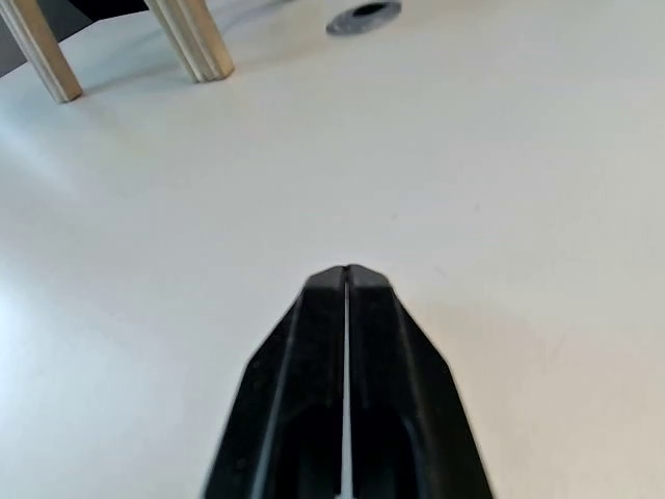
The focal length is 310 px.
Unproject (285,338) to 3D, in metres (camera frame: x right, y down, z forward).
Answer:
(-0.011, 0.015, 0.065)

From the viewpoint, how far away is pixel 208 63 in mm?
274

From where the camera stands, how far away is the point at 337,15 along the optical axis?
30.9 cm

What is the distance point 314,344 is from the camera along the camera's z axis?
63 mm

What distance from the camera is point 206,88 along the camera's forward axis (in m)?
0.272

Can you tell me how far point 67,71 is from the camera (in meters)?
0.340

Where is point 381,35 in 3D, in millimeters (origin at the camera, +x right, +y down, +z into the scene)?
(35, -181, 250)

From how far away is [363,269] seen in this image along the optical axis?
0.306 feet

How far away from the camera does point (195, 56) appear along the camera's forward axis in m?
0.272

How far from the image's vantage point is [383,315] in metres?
0.069

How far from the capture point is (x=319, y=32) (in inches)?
11.42
